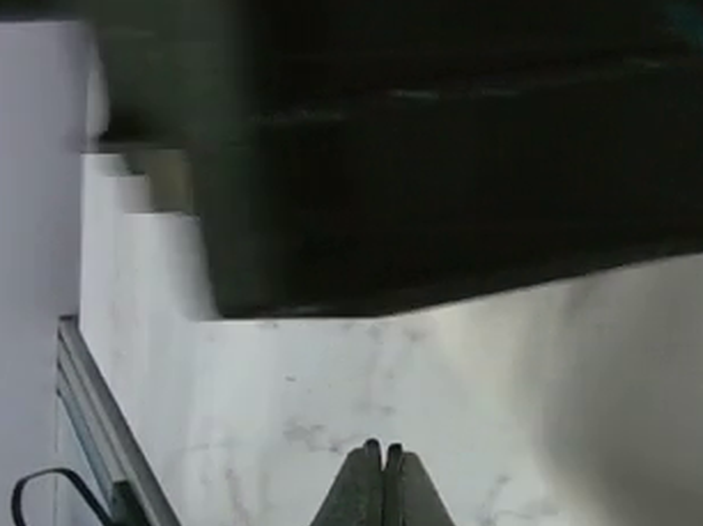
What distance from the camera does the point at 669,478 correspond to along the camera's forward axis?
0.660ft

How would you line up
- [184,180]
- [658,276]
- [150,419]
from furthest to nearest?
[150,419] → [658,276] → [184,180]

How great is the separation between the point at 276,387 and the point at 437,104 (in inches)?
11.94

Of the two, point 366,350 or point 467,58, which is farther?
point 366,350

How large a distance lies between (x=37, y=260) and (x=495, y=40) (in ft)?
2.397

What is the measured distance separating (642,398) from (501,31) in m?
0.134

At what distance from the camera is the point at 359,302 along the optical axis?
0.333ft

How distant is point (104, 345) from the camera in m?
0.655

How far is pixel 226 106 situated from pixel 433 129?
0.024 meters

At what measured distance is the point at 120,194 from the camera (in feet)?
1.936

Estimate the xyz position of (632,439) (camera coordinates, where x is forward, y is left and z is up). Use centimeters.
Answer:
(21.1, -6.8, -4.3)

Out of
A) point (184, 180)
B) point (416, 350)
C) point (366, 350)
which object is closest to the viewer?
point (184, 180)

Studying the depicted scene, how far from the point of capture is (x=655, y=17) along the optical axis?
0.098m

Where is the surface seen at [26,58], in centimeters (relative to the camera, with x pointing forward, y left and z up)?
(70.4, 24.4, 15.3)

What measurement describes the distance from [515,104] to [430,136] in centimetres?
1.0

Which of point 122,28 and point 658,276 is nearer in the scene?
point 122,28

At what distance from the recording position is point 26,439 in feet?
2.763

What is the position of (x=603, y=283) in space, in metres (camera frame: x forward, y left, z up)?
(0.219, -0.062, -0.005)

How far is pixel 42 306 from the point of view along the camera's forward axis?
793 mm

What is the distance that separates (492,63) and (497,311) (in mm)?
161

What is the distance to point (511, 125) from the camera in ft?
0.337

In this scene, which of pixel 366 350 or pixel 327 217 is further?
pixel 366 350

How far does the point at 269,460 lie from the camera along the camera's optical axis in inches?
15.90
